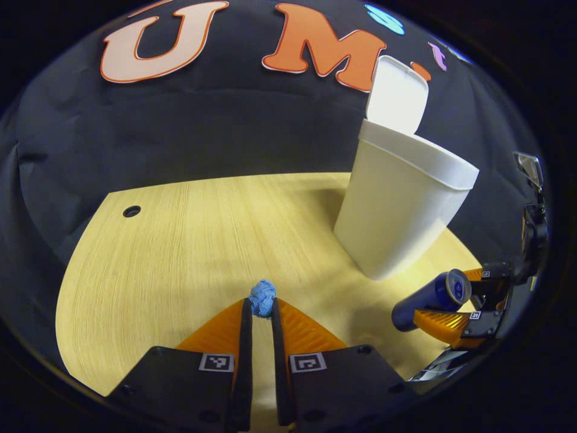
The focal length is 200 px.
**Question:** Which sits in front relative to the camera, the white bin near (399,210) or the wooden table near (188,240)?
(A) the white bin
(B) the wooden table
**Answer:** (A)

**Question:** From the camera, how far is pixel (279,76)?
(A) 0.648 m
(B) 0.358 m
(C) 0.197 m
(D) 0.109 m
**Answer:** (B)

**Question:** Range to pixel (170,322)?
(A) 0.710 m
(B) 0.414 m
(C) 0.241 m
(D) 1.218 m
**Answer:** (C)

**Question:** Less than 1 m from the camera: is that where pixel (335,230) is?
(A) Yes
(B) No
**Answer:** (A)

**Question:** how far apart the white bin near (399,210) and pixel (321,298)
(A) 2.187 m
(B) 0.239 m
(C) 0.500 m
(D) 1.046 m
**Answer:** (B)

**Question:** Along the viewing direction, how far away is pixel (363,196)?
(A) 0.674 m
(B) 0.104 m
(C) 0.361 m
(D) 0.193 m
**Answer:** (C)

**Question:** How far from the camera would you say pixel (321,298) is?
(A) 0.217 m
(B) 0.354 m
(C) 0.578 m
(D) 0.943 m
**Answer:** (B)

